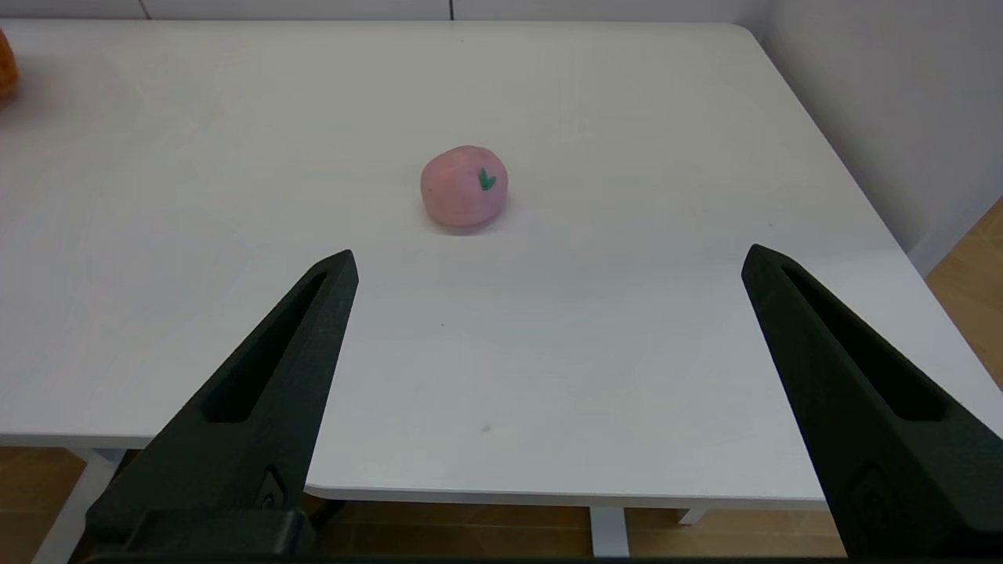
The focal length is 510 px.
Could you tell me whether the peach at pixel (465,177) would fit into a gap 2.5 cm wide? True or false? false
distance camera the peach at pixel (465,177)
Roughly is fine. 34 cm
